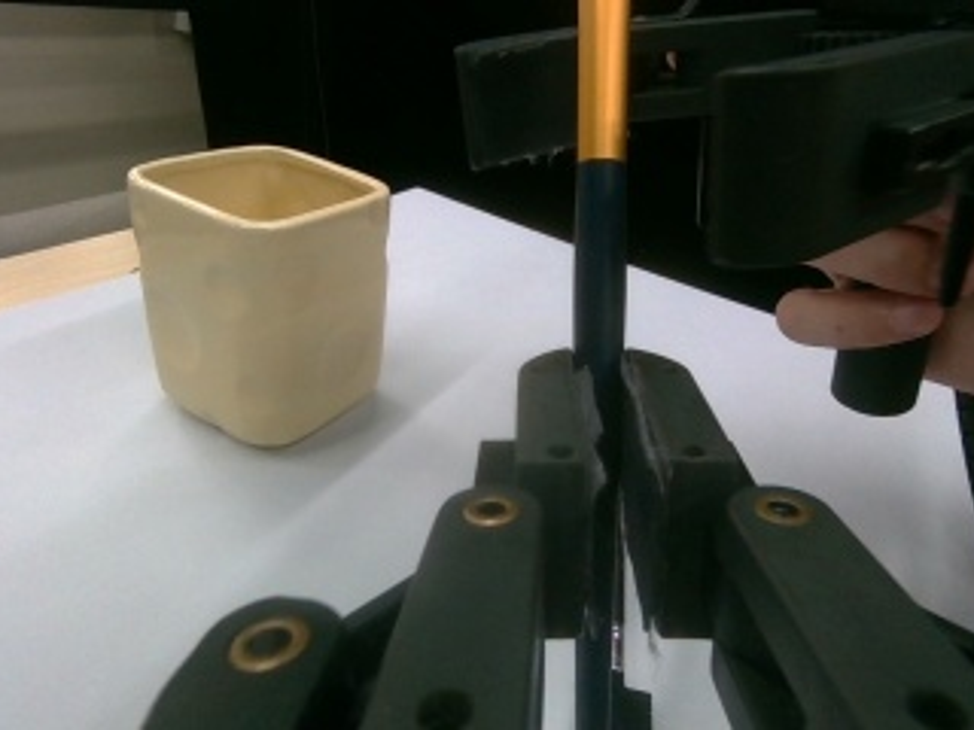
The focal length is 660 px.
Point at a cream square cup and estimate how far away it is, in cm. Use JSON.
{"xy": [296, 357], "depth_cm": 27.1}
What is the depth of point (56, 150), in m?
1.347
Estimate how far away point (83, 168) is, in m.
1.407
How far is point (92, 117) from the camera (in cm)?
138.4
